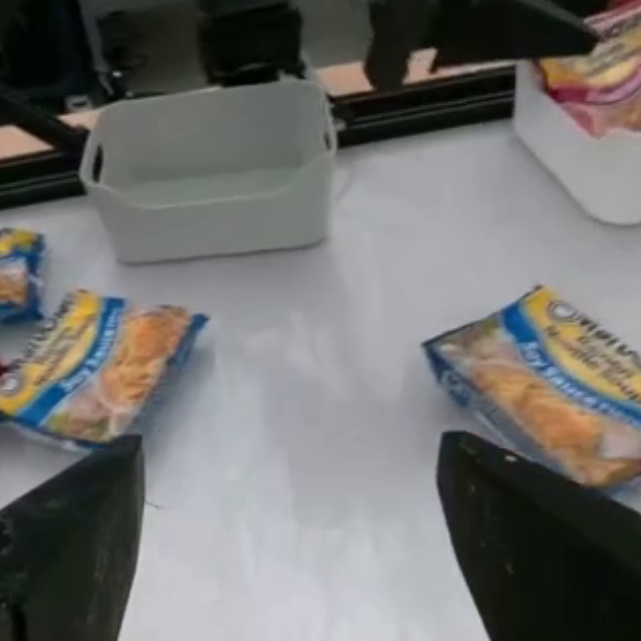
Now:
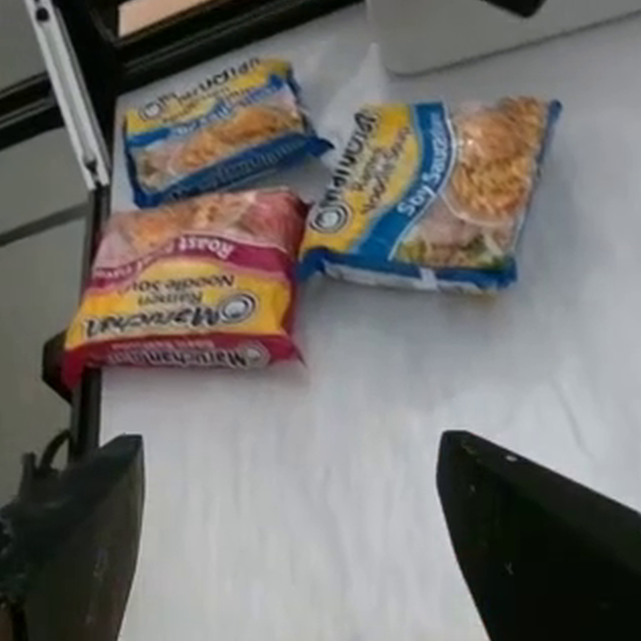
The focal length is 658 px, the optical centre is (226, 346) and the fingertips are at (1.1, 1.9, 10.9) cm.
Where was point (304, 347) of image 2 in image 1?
out of view
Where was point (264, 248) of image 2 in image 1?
out of view
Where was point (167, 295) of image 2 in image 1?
out of view
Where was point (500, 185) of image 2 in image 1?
[134, 379]
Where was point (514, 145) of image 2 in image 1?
[155, 347]
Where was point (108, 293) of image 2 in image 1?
out of view
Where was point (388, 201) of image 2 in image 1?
[55, 377]
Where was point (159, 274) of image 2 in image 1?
out of view
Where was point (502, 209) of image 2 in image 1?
[129, 398]
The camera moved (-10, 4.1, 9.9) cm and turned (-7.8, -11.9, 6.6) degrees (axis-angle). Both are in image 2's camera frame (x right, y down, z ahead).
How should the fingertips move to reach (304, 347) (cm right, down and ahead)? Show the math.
Match in image 1: out of view, so can't triangulate
Estimated depth ≈ 33.0 cm
Right of the camera = (x - centre x) · depth / focal length = (304 - 226) · 33.0 / 658 = 3.9 cm
Down from the camera = (y - centre y) · depth / focal length = (347 - 346) · 33.0 / 658 = 0.1 cm
Offset = (right, down, depth) - fingertips = (3.9, 0.1, 33.0) - (1.1, 1.9, 10.9) = (2.8, -1.8, 22.1) cm
Between the fingers? no
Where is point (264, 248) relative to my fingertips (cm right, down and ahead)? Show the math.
Match in image 1: out of view, so can't triangulate
Estimated depth ≈ 33.5 cm
Right of the camera = (x - centre x) · depth / focal length = (264 - 226) · 33.5 / 658 = 1.9 cm
Down from the camera = (y - centre y) · depth / focal length = (248 - 346) · 33.5 / 658 = -5.0 cm
Offset = (right, down, depth) - fingertips = (1.9, -5.0, 33.5) - (1.1, 1.9, 10.9) = (0.8, -6.9, 22.6) cm
Between the fingers? no
